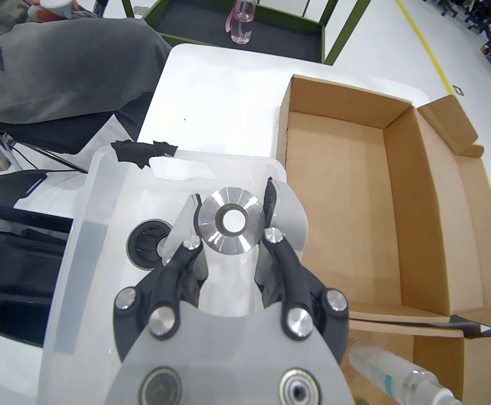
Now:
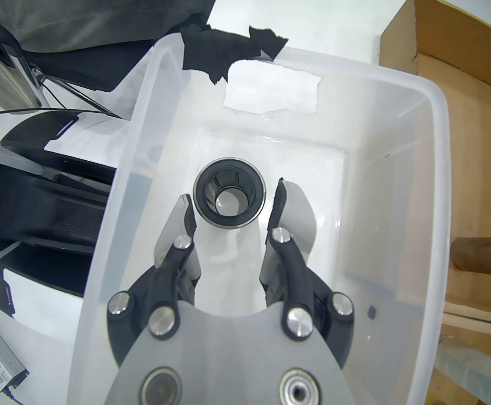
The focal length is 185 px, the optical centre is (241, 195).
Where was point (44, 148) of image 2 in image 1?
[14, 206]
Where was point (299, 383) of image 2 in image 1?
on the gripper
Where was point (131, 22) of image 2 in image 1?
[92, 100]
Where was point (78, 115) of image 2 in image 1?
[46, 173]
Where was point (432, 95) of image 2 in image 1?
[277, 166]
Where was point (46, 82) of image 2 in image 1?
[16, 145]
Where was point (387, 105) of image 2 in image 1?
[257, 172]
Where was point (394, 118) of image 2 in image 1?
[267, 179]
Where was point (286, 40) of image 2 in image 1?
[176, 146]
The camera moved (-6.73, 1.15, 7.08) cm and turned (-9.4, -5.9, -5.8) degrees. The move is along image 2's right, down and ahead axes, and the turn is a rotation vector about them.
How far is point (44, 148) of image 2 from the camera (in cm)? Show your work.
Same point in image 1: (14, 206)
Lens distortion: too large to triangulate
Depth ≈ 43.2 cm
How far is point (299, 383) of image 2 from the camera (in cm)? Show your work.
Same point in image 1: it moves with the camera, so can't triangulate
Depth ≈ 4.5 cm
